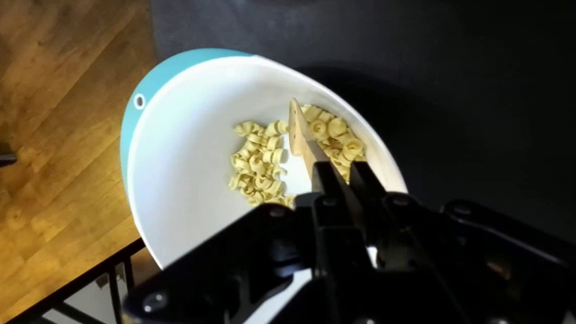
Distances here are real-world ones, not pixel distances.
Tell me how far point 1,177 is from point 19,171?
0.600 feet

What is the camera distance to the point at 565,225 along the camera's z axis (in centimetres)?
41.6

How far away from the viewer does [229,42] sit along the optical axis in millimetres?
497

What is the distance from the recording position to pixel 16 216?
7.076ft

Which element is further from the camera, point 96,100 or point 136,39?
point 96,100

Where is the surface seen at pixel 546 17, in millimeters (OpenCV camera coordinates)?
(251, -141, 367)

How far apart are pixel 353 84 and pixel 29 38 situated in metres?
1.94

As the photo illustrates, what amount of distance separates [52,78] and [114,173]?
1.817 ft

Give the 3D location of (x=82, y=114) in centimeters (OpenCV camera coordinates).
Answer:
(-99.3, -22.9, 177.1)

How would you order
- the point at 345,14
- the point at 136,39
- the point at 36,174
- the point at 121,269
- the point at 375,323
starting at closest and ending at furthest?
the point at 375,323, the point at 345,14, the point at 121,269, the point at 136,39, the point at 36,174

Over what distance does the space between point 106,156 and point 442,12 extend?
1.74 metres

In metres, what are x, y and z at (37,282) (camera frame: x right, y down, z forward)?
(-1.507, 0.724, 2.227)

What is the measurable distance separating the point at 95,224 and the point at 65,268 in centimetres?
42.3

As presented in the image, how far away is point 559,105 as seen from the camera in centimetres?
38.5

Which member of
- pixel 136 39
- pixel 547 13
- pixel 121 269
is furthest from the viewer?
pixel 136 39

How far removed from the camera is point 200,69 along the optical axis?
1.112 ft

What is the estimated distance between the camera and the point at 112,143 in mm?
1752

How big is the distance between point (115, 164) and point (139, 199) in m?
1.52

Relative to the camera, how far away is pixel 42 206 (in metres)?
2.05

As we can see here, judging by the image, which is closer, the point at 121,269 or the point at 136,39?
the point at 121,269

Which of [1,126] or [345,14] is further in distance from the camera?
[1,126]

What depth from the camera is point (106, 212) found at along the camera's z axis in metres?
1.88

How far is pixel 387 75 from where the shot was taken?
43.3cm
